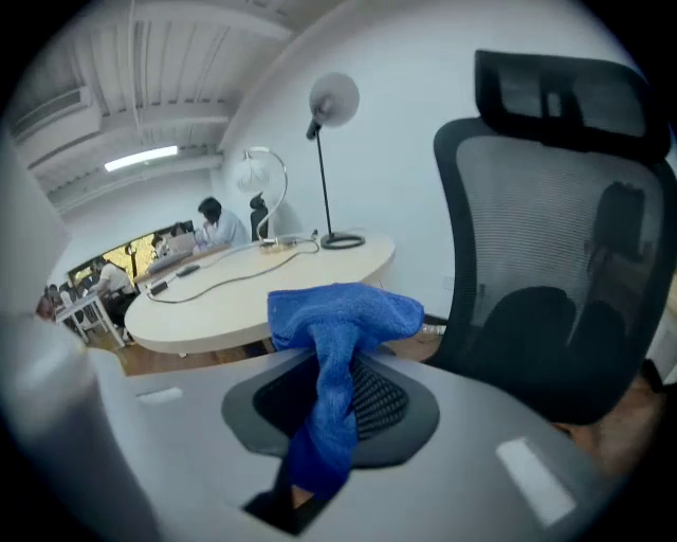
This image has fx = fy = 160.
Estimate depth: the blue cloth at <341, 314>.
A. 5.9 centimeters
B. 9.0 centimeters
B. 9.0 centimeters
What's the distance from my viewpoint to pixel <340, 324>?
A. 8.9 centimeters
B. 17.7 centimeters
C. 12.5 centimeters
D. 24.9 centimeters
A. 8.9 centimeters
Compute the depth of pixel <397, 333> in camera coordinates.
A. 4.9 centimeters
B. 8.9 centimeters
B. 8.9 centimeters
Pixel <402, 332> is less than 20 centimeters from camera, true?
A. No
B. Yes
B. Yes
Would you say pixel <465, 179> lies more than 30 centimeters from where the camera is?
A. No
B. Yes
A. No
